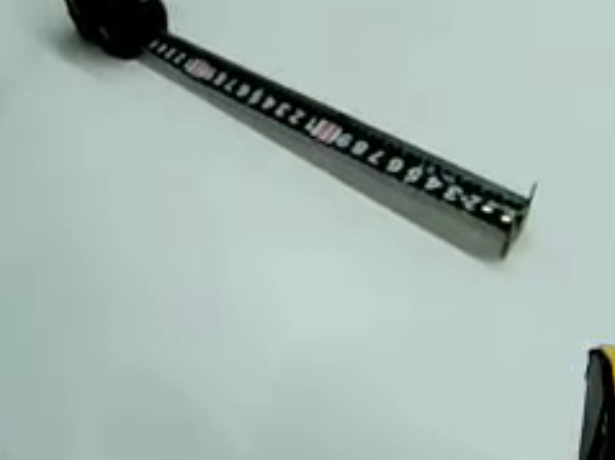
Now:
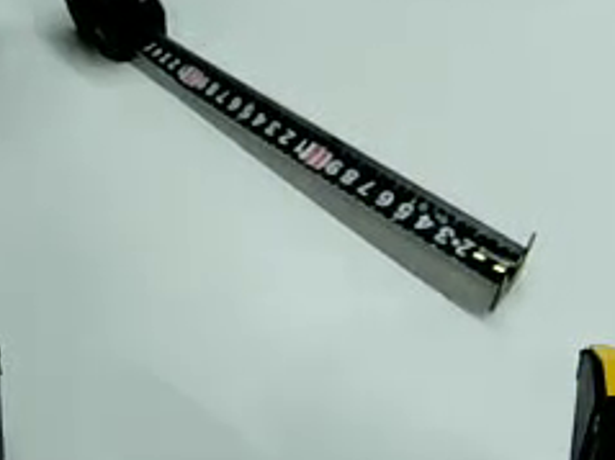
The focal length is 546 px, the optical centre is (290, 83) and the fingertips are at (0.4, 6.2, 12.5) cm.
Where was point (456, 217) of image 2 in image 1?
[463, 176]
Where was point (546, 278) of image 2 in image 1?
[550, 227]
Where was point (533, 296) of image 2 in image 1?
[539, 243]
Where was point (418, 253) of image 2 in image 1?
[429, 210]
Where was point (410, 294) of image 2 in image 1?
[420, 251]
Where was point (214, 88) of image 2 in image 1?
[222, 78]
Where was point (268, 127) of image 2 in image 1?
[278, 109]
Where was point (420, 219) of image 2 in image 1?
[429, 180]
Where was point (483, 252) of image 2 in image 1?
[490, 205]
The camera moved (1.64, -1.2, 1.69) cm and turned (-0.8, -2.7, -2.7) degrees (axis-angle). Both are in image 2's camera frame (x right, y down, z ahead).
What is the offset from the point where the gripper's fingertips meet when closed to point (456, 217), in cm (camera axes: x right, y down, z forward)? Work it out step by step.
In image 1: (463, 176)
Lens distortion: small
Without the rotation = (463, 176) rotated by (0.8, 2.7, 2.7) degrees = (487, 178)
Disparity in y = 178 - 217 = -39 px
Pixels from centre = 178 - 83 = 95 px
Depth = (focal length * move down - pixels from centre * move ahead) / disparity = (546 * (-1.2) - 95 * 1.69) / (-39) = (-655.2 - 160.55) / (-39) = -815.75 / (-39) = 20.9 cm
Right of the camera ≈ 6.7 cm
Down from the camera ≈ 5.4 cm
From the fingertips = (right, down, depth) - fingertips = (6.7, 5.4, 20.9) - (0.4, 6.2, 12.5) = (6.3, -0.8, 8.4) cm
If I closed now, would that point be between the fingertips? no
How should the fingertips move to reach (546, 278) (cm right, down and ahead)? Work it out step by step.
In image 1: (550, 227)
Lens distortion: too large to triangulate
Depth by eye ≈ 18.6 cm
Right of the camera ≈ 10.0 cm
Down from the camera ≈ 7.6 cm
From the fingertips = (right, down, depth) - fingertips = (10.0, 7.6, 18.6) - (0.4, 6.2, 12.5) = (9.6, 1.4, 6.1) cm
If I closed now, would that point be between the fingertips? no
